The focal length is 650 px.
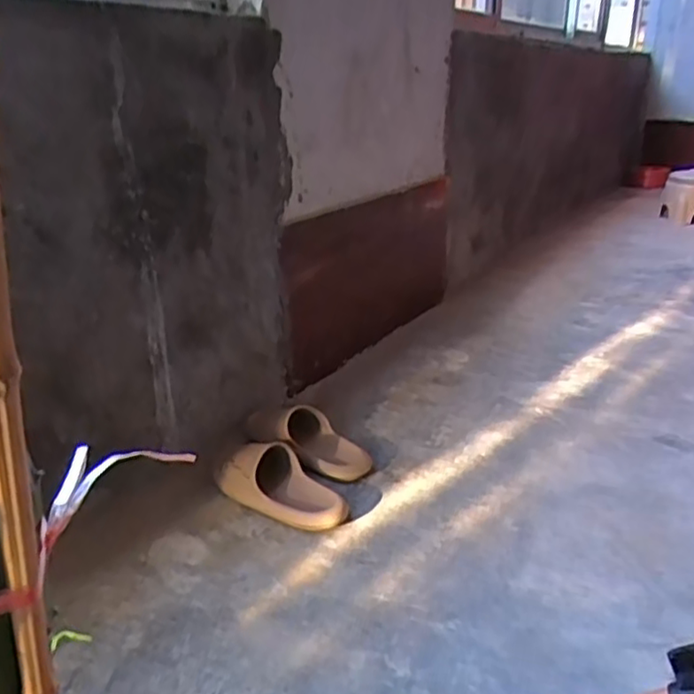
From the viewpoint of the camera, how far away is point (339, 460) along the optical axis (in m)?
1.172

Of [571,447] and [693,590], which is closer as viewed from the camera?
[693,590]

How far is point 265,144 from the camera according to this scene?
1099 mm

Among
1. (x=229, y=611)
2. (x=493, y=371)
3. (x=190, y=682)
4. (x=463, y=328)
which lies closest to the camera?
(x=190, y=682)

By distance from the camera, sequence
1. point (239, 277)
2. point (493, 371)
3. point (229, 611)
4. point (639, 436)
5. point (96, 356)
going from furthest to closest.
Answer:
point (493, 371) > point (639, 436) > point (239, 277) > point (96, 356) > point (229, 611)

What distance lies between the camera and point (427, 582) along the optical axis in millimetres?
924

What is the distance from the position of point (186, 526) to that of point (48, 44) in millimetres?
704

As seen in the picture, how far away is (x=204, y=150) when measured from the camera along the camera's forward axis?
1012 millimetres

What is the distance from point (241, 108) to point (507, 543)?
2.600 feet

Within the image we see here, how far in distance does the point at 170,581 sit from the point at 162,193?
567 millimetres

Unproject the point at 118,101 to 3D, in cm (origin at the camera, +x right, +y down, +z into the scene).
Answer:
(-30.7, -33.0, 87.7)

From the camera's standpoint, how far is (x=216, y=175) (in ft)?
3.456

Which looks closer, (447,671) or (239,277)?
(447,671)

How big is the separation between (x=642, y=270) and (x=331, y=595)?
186.9 cm

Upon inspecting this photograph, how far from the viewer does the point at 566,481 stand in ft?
3.757

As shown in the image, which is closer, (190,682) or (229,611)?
(190,682)

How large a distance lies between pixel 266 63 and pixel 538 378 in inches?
35.64

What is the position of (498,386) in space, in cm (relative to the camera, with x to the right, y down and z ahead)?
(34.1, 8.8, 146.6)

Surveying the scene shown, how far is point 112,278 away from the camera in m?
0.954

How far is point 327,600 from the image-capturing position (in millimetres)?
902

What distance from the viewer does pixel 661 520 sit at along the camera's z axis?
1.054m

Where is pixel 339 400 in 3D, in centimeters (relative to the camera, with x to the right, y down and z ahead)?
(-1.7, 11.9, 144.6)

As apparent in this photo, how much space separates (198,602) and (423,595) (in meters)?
0.308
